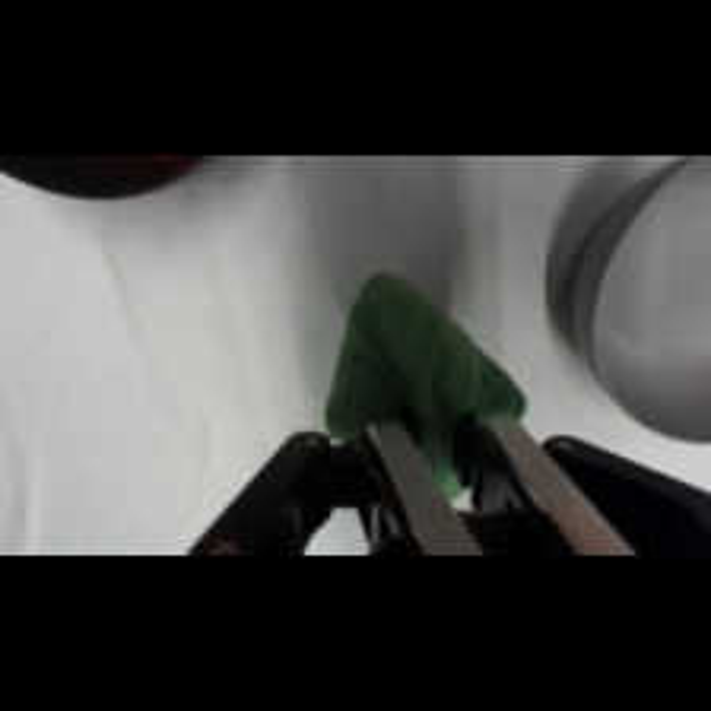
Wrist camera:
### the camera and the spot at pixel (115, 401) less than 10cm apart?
no

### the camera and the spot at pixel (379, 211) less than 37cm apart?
yes

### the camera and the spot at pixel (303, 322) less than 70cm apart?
yes

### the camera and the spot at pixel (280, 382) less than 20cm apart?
no

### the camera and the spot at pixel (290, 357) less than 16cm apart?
no

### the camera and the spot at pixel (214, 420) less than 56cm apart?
yes

